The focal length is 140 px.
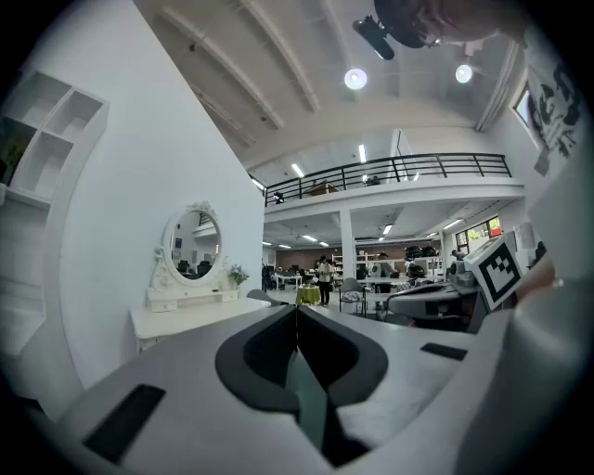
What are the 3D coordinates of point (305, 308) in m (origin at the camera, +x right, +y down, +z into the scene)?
(0.007, 0.055, 0.101)

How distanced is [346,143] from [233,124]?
4.10 m

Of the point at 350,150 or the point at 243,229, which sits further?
the point at 350,150

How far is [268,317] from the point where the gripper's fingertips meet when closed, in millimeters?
37

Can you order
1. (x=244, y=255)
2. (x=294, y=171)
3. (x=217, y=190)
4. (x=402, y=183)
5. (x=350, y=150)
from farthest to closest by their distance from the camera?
(x=294, y=171), (x=350, y=150), (x=402, y=183), (x=244, y=255), (x=217, y=190)

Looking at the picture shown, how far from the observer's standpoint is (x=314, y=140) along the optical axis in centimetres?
393.4

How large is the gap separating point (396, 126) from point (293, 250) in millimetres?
6087

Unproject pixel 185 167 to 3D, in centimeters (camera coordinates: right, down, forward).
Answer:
(-93.4, -58.6, 92.2)

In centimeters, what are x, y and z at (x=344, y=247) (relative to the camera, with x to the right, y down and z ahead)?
(108.4, 22.9, 305.3)

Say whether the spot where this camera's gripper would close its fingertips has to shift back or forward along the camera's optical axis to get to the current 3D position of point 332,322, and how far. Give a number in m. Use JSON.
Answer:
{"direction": "back", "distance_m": 0.032}

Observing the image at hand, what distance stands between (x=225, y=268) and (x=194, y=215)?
566 millimetres

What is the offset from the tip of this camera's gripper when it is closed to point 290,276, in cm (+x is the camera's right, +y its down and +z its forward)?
(-24.6, 158.6, 564.7)

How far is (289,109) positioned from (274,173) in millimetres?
2778

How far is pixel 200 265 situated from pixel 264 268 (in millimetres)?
4136

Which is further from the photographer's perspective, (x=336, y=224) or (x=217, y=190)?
(x=336, y=224)

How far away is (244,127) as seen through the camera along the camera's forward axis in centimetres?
419.5

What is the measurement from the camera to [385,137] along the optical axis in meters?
3.75

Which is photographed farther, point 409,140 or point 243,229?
point 409,140

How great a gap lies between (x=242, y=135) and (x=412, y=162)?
5492mm

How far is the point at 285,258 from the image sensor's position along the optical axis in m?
6.50

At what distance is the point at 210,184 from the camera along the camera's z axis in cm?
115.8

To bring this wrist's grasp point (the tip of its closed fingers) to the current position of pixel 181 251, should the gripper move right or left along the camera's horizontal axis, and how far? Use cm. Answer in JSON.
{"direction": "left", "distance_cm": 89.7}

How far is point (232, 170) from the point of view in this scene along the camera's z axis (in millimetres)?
1424

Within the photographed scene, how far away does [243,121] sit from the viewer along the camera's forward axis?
3932mm

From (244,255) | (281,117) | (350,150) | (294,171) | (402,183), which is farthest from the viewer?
(294,171)

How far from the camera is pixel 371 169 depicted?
3.32 meters

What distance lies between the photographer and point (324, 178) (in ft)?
12.48
